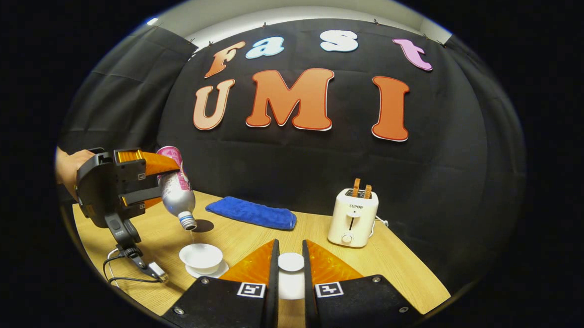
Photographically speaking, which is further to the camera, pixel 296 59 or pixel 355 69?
pixel 296 59

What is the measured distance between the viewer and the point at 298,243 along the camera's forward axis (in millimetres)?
382

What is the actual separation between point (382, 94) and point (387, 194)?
410 mm

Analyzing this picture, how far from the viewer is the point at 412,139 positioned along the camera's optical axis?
427 mm

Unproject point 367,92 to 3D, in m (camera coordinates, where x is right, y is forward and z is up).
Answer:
(0.269, 0.467, 0.291)

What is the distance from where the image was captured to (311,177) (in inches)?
22.72

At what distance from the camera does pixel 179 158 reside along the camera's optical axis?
0.281m

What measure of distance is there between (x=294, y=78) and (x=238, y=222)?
0.653 meters

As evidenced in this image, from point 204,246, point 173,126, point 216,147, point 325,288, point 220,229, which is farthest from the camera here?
point 173,126

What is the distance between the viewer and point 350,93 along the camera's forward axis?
0.489 meters

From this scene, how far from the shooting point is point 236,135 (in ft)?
2.129

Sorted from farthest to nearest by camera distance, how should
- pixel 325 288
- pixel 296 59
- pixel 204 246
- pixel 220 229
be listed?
pixel 296 59 → pixel 220 229 → pixel 204 246 → pixel 325 288

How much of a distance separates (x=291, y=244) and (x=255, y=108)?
1.898 ft

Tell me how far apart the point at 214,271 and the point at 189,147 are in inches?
30.09

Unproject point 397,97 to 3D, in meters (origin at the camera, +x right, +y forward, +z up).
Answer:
(0.376, 0.425, 0.273)

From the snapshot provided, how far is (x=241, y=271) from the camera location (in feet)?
0.275

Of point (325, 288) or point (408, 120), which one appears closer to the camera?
point (325, 288)

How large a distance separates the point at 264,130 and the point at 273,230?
0.423m

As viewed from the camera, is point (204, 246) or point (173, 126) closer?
point (204, 246)

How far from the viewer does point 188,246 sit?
206 mm

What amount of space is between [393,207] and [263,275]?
0.579m

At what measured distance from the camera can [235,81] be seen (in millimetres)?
645

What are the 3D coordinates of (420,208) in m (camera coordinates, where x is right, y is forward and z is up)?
(0.494, 0.436, -0.184)
